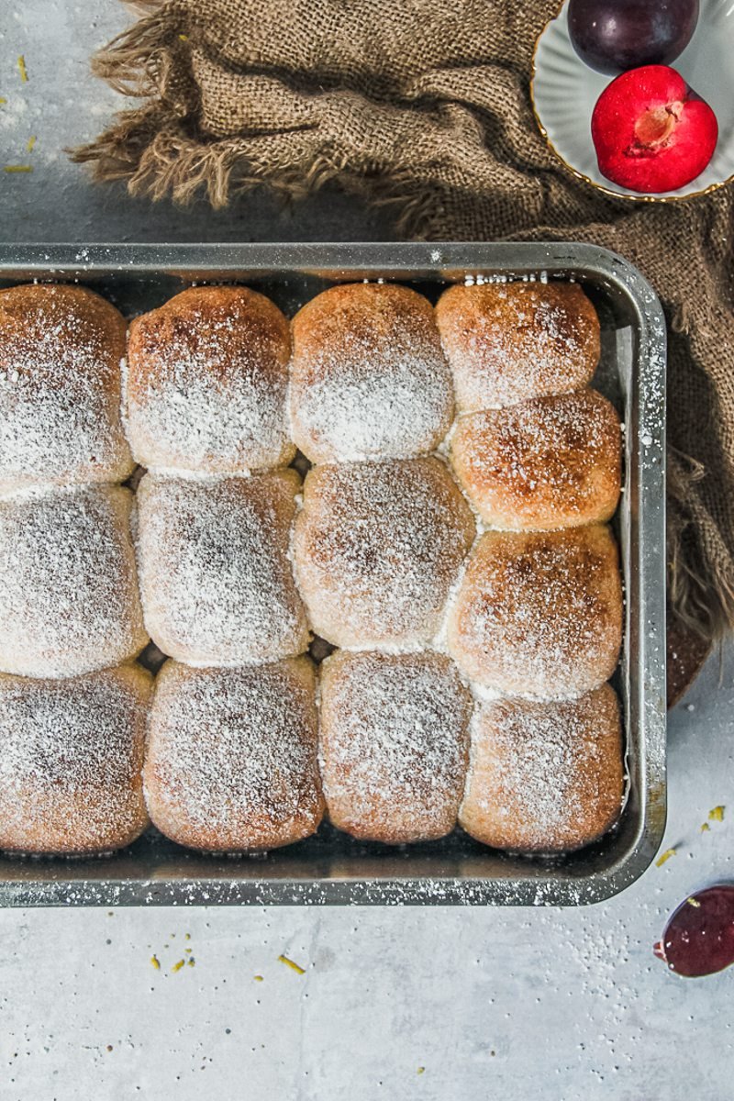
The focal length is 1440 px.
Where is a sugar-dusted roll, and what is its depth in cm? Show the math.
Location: (235, 756)
Edge pixels: (226, 851), (241, 668)
Size in pixels = √((241 - 226)² + (851 - 668)²) = 184 px
Physical size ≈ 6.6 cm
Depth = focal length · physical size / size in pixels = 1440 · 6.6 / 184 = 51.7 cm
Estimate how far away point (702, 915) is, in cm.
59.3
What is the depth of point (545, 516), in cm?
51.5
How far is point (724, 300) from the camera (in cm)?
54.7
